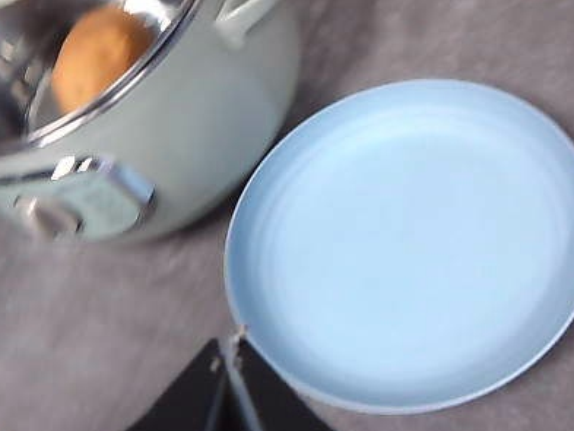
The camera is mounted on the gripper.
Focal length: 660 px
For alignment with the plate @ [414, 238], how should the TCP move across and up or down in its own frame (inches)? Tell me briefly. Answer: It's 4 inches right and 3 inches down.
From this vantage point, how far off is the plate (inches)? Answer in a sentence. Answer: Relative to the camera, the plate sits at a depth of 15 inches.
